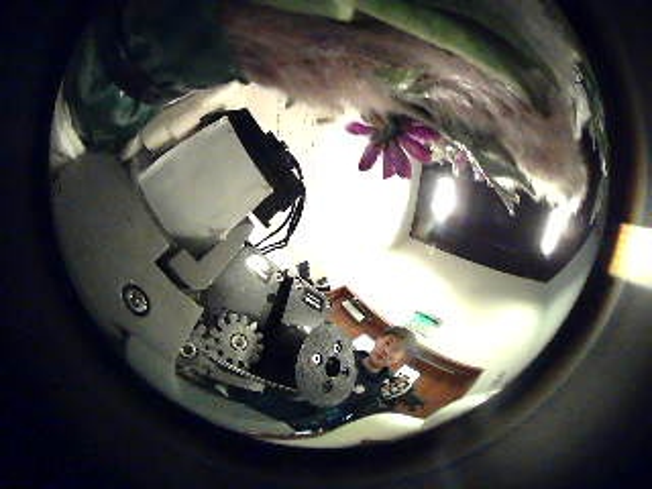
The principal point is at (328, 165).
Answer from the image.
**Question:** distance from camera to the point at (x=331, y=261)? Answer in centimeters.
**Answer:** Approx. 134.3 cm

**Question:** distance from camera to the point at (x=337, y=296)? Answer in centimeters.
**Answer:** Approx. 122.4 cm

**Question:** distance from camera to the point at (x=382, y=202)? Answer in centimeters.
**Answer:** Approx. 166.5 cm

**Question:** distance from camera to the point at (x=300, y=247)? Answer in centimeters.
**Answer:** Approx. 116.1 cm

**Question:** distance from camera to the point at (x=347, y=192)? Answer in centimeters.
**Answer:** Approx. 137.2 cm

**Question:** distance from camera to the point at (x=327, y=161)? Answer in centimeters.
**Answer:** Approx. 123.3 cm

